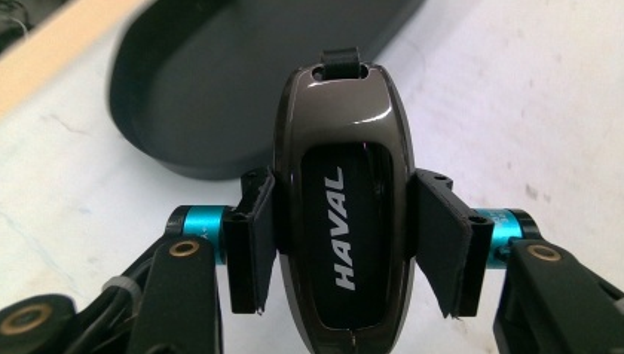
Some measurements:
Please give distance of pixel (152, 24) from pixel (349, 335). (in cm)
My estimate is 26.0 centimeters.
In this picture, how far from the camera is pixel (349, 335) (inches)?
Somewhere near 3.3 inches.
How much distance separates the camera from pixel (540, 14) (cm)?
It's about 25.1 centimeters away.
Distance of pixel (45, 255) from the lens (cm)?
21.0 centimeters or so.
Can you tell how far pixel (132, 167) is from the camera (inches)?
Depth: 9.0 inches.
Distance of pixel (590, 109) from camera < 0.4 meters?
Yes.
